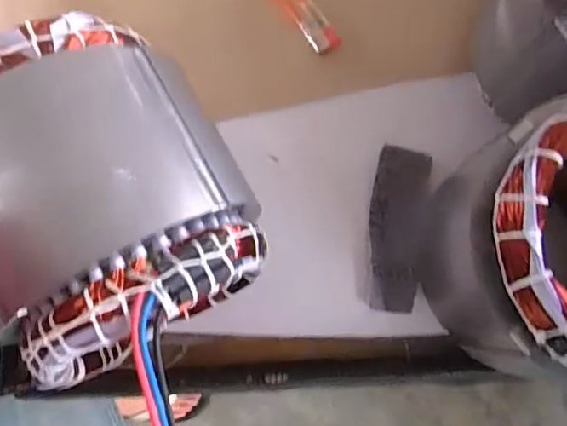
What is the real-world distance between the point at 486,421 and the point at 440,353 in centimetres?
95.2

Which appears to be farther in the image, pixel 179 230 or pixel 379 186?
pixel 379 186

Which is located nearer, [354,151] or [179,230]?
[179,230]

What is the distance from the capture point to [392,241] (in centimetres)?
40.8

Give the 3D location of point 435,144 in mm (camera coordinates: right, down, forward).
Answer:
(115, -52, 417)

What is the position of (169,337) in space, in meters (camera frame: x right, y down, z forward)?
(-0.080, 0.088, 0.389)

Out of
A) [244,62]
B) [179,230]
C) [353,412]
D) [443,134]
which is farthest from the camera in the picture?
[353,412]

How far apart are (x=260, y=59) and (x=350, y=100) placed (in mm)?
90

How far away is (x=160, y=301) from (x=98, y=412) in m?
0.335

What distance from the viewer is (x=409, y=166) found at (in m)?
0.405

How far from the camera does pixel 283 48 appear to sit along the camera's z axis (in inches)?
17.97

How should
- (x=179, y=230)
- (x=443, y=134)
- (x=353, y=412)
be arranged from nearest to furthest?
1. (x=179, y=230)
2. (x=443, y=134)
3. (x=353, y=412)

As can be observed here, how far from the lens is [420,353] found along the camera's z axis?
0.392 meters

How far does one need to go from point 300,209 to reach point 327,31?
0.457 feet

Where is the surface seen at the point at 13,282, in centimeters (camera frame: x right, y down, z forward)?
(-12.8, 3.3, 26.2)

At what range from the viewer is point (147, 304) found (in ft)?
0.824

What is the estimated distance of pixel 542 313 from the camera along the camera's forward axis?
250 millimetres

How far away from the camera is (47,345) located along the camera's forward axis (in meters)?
0.258

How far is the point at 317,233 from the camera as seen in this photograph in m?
0.412

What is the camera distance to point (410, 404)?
50.53 inches

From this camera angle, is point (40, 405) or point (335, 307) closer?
point (335, 307)

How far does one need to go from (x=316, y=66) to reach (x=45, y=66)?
248 millimetres

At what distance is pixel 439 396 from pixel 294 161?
1033 millimetres
